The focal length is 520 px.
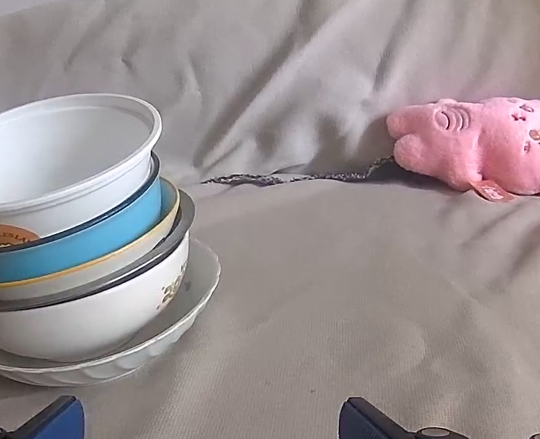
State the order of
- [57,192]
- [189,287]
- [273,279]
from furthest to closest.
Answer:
[273,279], [189,287], [57,192]

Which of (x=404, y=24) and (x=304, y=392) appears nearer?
(x=304, y=392)

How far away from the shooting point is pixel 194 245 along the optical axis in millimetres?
360

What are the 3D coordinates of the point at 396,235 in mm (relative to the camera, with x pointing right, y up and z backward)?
(114, -13, -456)

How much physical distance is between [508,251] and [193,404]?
0.30m

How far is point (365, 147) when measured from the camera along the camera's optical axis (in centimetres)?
64.5

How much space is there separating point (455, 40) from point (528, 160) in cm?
19.5

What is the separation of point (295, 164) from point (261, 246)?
224mm

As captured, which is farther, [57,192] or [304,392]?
[304,392]

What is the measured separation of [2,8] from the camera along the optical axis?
78.4cm

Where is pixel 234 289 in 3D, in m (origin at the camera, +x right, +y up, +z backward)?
(-0.026, -0.052, -0.379)

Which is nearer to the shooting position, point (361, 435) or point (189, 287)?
point (361, 435)

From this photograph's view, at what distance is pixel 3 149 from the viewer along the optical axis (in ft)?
1.03

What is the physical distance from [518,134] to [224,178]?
0.36 m

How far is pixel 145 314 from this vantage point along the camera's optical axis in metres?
0.28

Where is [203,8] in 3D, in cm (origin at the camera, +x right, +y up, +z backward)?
(-7.7, 26.7, -60.7)

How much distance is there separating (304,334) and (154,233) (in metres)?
0.12

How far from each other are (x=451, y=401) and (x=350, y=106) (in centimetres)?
44.6

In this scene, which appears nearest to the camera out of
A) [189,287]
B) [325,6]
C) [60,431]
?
[60,431]

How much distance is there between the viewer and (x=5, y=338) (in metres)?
0.26

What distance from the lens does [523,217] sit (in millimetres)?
479

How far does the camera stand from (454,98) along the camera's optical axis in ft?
2.12

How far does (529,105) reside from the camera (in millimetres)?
589
